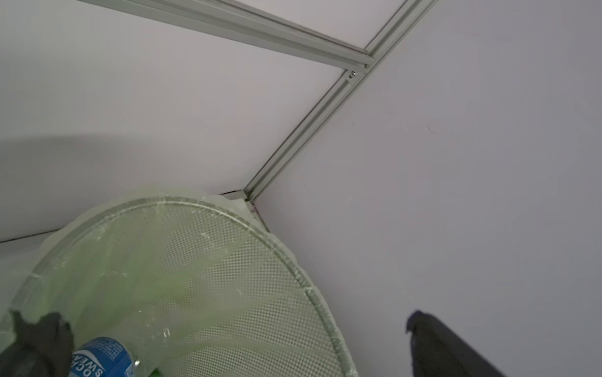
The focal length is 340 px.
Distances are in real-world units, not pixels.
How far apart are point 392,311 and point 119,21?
0.661 meters

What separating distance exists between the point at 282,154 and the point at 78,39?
0.544 meters

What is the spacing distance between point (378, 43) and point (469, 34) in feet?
0.457

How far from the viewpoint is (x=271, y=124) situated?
0.658 meters

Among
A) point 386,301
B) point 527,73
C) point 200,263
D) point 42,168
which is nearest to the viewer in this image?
point 200,263

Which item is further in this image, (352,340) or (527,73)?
(352,340)

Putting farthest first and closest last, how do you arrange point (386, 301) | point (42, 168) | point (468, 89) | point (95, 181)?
point (386, 301), point (468, 89), point (95, 181), point (42, 168)

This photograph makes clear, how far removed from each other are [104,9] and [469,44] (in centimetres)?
54.9

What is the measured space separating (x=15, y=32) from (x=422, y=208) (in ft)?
2.081

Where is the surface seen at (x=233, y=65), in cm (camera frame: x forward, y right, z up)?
(43.7, -9.1, 15.5)

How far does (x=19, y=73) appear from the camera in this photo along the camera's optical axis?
10.16 inches

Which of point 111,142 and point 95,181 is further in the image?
point 95,181

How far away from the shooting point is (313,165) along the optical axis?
0.774 meters

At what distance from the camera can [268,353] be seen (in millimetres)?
363

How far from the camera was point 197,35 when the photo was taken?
0.352 meters

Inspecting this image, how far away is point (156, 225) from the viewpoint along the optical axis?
0.280 m

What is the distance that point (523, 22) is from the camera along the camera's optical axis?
1.773 feet

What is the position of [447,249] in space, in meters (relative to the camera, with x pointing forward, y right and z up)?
(0.654, 0.242, -0.090)

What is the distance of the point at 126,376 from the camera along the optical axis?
29.2cm

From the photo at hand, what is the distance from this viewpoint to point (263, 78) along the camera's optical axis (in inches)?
19.95

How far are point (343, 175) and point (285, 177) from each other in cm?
15.0

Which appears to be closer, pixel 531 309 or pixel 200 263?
pixel 200 263

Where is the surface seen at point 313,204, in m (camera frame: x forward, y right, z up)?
(0.792, 0.021, -0.028)
